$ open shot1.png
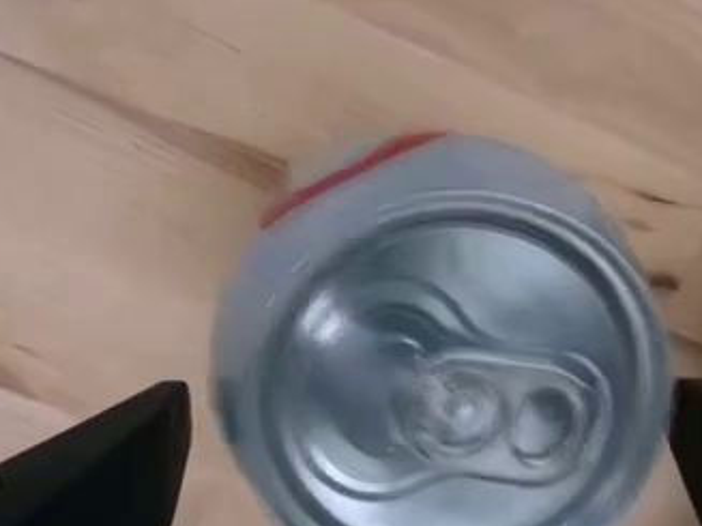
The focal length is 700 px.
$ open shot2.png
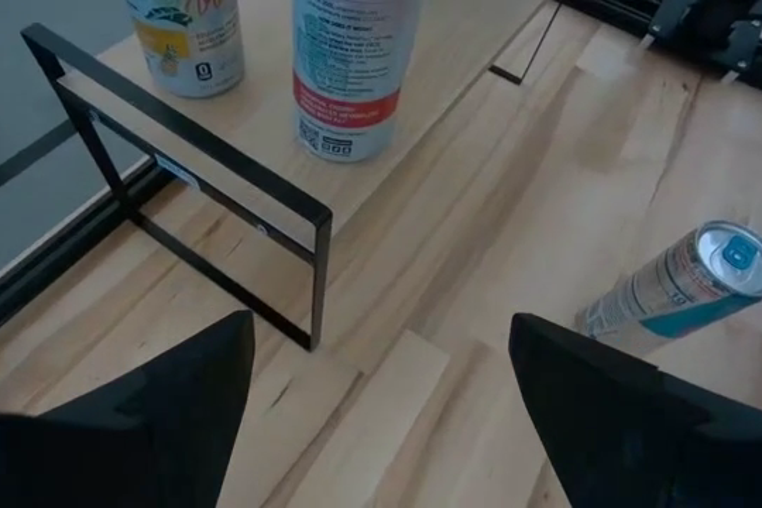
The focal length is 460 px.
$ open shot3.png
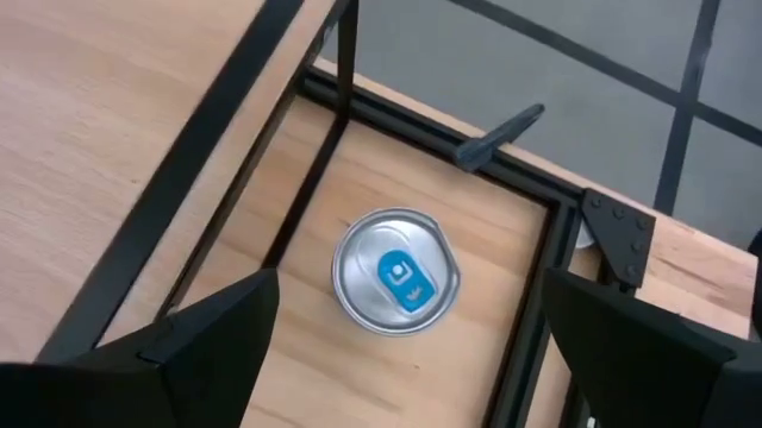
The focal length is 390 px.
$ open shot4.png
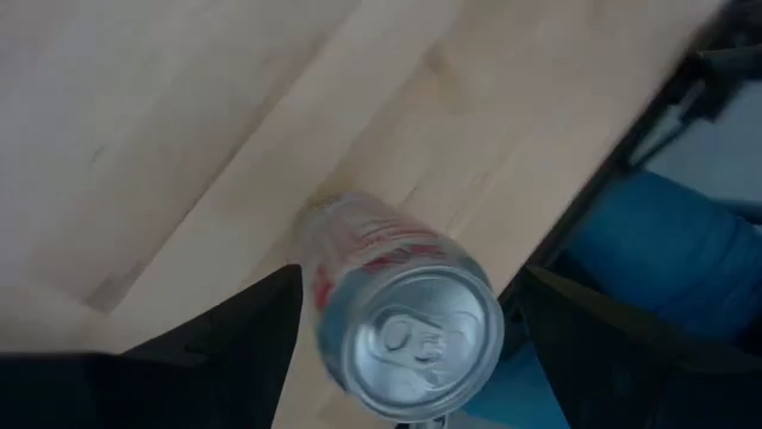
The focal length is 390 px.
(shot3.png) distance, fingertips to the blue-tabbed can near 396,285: 4.8 cm
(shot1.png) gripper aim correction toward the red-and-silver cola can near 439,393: 0.3 cm left / 1.4 cm up
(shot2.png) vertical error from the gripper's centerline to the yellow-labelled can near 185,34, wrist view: 8.4 cm up
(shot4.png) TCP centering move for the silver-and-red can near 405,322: 0.3 cm left / 1.6 cm down
